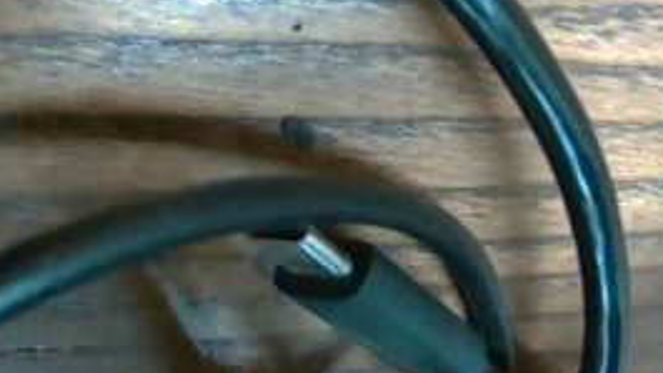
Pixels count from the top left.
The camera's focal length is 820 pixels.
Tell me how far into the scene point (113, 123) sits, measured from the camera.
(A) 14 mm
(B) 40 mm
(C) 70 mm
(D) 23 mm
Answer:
(C) 70 mm
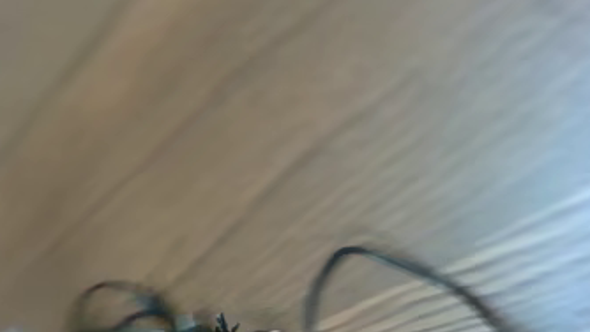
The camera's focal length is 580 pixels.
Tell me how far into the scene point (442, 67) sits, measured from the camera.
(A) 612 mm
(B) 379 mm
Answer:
(B) 379 mm
